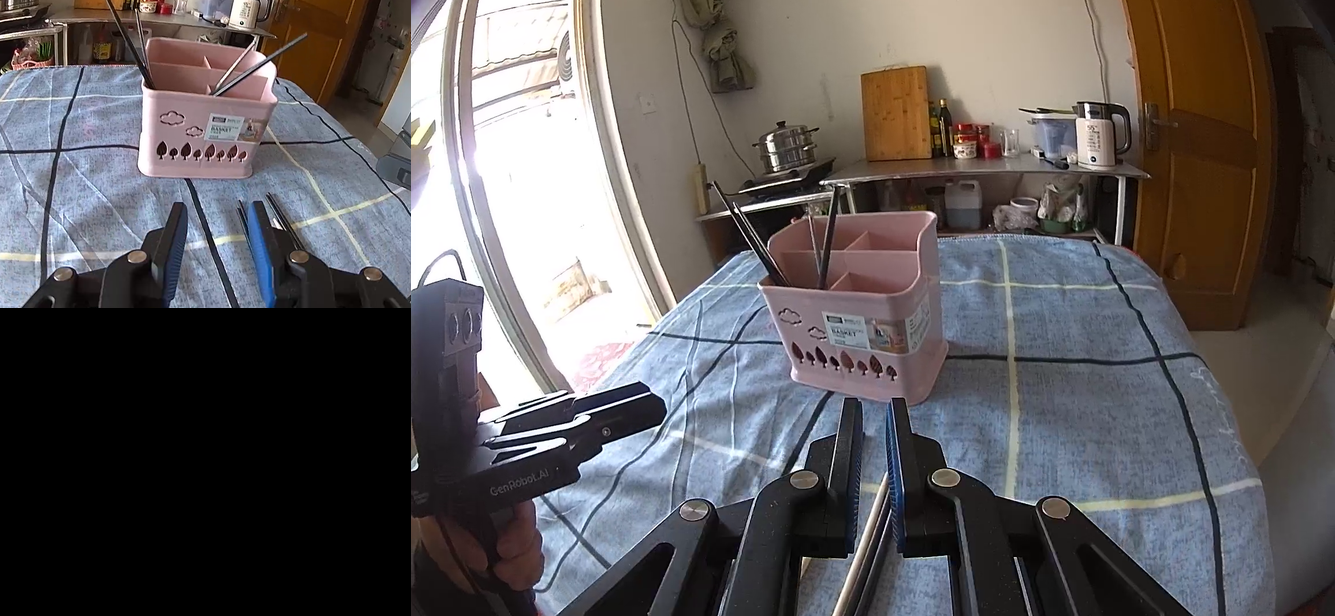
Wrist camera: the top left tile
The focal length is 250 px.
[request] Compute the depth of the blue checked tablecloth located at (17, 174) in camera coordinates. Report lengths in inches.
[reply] ~8.9 inches
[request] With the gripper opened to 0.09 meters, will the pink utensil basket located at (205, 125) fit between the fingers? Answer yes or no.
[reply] no
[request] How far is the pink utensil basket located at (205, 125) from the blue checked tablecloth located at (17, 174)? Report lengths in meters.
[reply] ~0.235 meters
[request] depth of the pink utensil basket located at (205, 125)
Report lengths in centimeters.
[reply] ~26.5 centimeters
